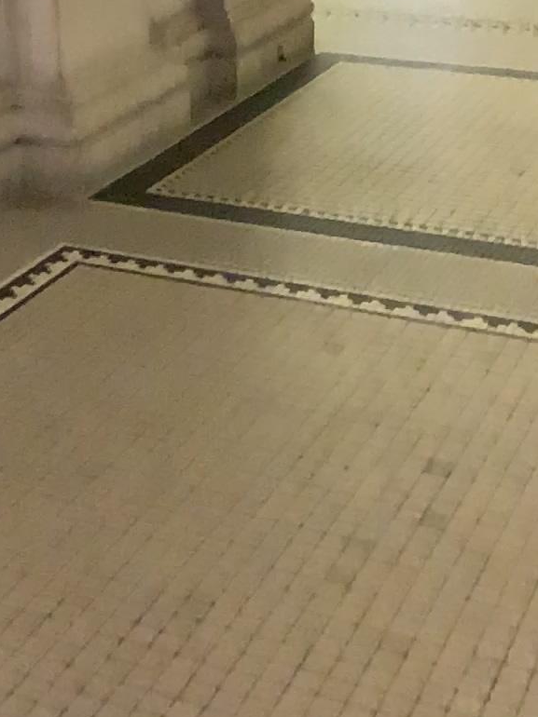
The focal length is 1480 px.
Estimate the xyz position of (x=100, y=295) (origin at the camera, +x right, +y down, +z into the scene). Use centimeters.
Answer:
(-39, -15, 341)

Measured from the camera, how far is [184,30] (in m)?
4.71

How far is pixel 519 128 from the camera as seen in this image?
4543mm

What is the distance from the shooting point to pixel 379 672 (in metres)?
2.19

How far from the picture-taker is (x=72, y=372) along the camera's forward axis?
10.0ft

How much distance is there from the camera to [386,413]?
2907 millimetres

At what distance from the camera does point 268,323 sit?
328cm

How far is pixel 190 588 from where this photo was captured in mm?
2378

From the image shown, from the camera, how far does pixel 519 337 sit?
322 cm

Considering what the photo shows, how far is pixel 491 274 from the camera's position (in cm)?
352
